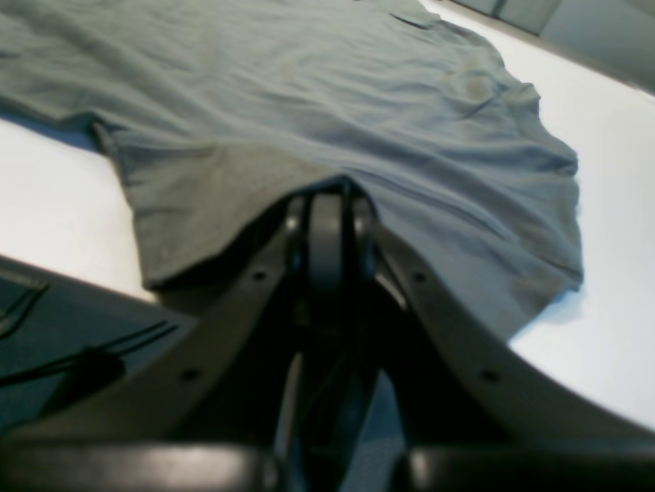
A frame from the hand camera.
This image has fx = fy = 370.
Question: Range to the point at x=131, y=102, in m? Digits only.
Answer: 0.172

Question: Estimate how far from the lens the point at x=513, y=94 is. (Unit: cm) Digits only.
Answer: 34.6

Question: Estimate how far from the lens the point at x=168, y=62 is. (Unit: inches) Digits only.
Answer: 8.8

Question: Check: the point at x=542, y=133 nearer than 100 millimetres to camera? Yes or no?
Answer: no

